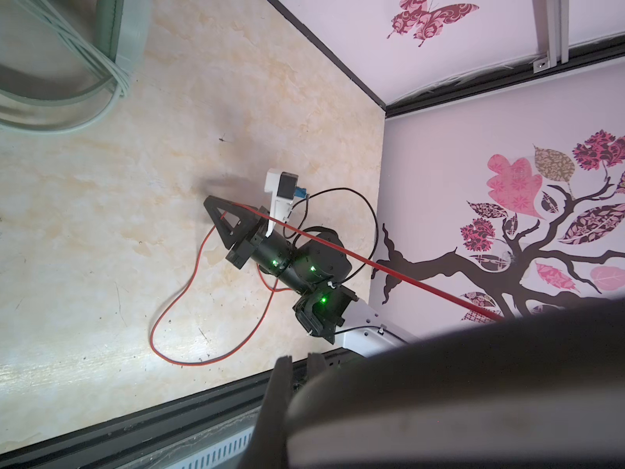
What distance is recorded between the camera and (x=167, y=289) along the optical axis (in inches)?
15.72

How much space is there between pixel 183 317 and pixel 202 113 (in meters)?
0.32

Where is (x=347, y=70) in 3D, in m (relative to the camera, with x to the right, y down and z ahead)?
(0.096, -0.434, 0.730)

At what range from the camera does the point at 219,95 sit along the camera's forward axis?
0.44 m

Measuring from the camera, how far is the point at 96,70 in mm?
306

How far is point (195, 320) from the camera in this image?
43.5 cm

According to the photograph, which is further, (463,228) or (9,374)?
(463,228)

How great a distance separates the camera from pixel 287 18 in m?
0.56

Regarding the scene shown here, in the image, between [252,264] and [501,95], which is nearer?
[252,264]

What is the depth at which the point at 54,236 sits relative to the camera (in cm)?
29.7

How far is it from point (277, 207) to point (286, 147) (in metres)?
0.23

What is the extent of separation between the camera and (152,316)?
0.39 metres

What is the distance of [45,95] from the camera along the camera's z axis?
281 millimetres

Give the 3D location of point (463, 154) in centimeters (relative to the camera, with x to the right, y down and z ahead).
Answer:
(43.5, -21.7, 78.1)

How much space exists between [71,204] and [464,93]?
94.9 cm

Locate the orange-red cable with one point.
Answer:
(405, 278)

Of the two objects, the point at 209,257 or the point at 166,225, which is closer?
the point at 166,225

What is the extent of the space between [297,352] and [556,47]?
0.85 metres
